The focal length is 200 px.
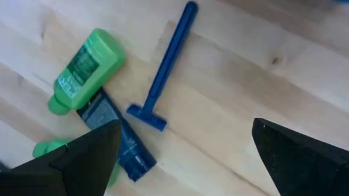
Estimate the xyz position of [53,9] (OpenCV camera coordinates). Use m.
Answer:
(-0.126, -0.092, 0.200)

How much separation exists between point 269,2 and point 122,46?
5.12 inches

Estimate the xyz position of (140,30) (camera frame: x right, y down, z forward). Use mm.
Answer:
(-31, -62, 179)

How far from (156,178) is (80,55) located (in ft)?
0.470

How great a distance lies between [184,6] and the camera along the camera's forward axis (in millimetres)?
164

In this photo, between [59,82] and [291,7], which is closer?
[291,7]

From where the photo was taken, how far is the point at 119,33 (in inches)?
7.29

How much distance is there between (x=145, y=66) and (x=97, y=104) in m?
0.064

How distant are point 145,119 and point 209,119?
0.194 ft

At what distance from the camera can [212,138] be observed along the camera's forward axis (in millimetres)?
182

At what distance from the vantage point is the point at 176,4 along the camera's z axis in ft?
0.542

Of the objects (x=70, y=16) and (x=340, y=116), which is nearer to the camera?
(x=340, y=116)

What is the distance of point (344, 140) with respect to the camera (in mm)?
152

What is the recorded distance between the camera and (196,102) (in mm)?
178

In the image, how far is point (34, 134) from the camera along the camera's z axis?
0.801 ft

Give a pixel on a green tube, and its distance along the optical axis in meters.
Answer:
[84,67], 0.172 meters

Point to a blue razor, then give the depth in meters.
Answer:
(168, 61), 0.165 meters

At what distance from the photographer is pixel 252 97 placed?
6.47 inches

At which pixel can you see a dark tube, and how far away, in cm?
(130, 147), 18.1 cm

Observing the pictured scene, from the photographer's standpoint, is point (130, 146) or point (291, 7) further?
point (130, 146)
